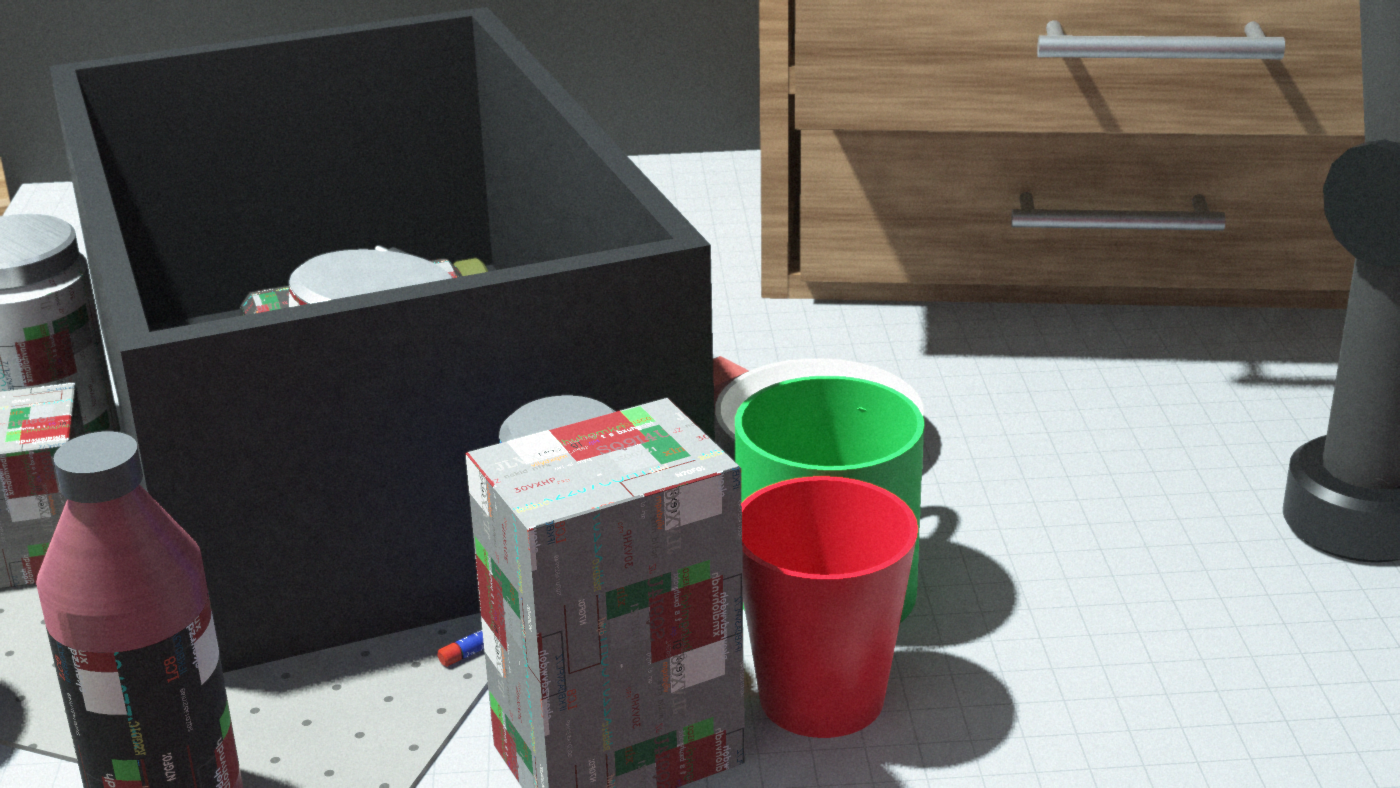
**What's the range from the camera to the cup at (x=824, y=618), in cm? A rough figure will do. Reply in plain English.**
It's roughly 78cm from the lens.

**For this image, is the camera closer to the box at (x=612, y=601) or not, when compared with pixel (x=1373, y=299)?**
yes

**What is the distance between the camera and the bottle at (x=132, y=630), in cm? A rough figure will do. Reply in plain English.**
Looks like 71cm.

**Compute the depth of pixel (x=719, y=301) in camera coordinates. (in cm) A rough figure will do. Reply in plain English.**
The camera is 119cm from pixel (x=719, y=301).

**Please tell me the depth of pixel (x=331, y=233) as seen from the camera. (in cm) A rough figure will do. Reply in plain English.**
I'd say 118cm.

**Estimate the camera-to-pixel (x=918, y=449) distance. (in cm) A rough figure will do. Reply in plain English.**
Its depth is about 86cm.

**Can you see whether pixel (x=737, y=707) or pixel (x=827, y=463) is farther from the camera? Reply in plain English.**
Pixel (x=827, y=463) lies farther out.

